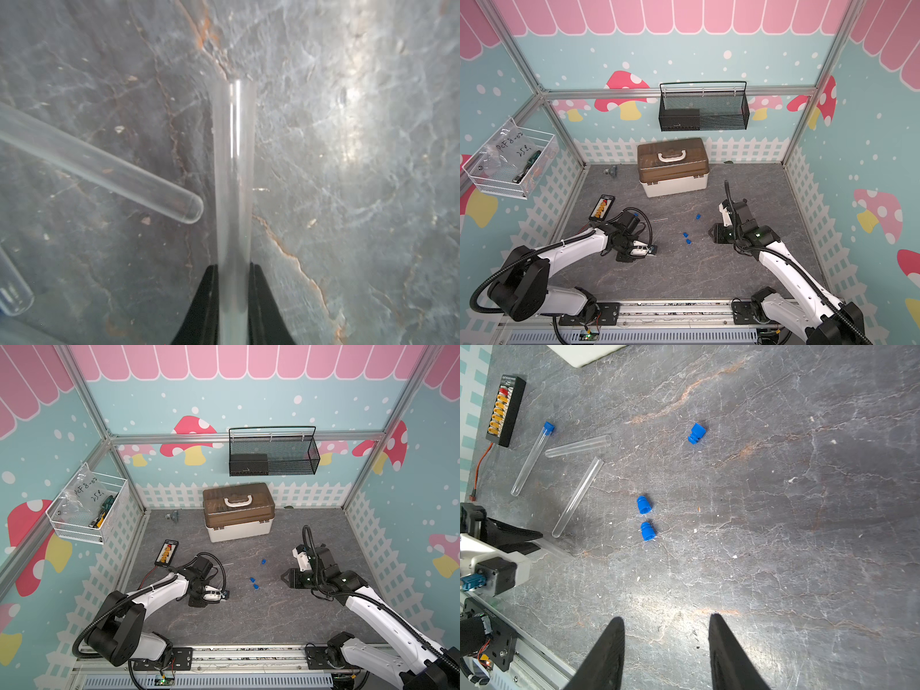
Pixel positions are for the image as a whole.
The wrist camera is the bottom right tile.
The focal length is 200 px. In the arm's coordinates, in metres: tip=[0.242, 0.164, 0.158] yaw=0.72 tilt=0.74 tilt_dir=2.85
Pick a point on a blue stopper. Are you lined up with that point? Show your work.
Blue stopper: at (548, 426)
Where the gripper would land if it went straight down: (721, 585)
Offset right in the picture ≈ -0.308 m
Offset up in the picture ≈ 0.248 m
Picture right, in the arm's axes = (cos(yaw), sin(yaw)) = (cos(0.72), sin(0.72)) = (0.752, 0.659)
Picture up, in the arm's axes = (-sin(yaw), cos(yaw)) = (-0.659, 0.752)
Move = offset right * picture right + offset up * picture up = -0.308 * (0.752, 0.659) + 0.248 * (-0.659, 0.752) = (-0.395, -0.016) m
New position = tip + move = (0.242, 0.164) + (-0.395, -0.016) = (-0.153, 0.148) m
Distance to move = sqrt((-0.395)^2 + (-0.016)^2) = 0.395 m
Lined up (within 0.02 m)? 0.395 >= 0.02, so no
